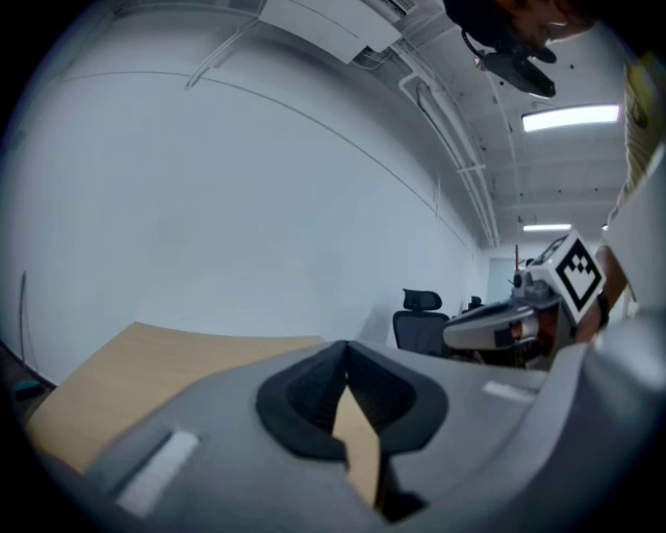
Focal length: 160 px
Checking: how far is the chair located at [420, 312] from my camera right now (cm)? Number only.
99.5
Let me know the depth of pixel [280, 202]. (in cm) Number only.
75.5
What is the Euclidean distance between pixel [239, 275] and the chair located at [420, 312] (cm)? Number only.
112.2
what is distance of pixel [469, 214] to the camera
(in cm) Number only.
269.8
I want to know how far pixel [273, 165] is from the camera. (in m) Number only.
0.715
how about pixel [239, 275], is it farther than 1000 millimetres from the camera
no
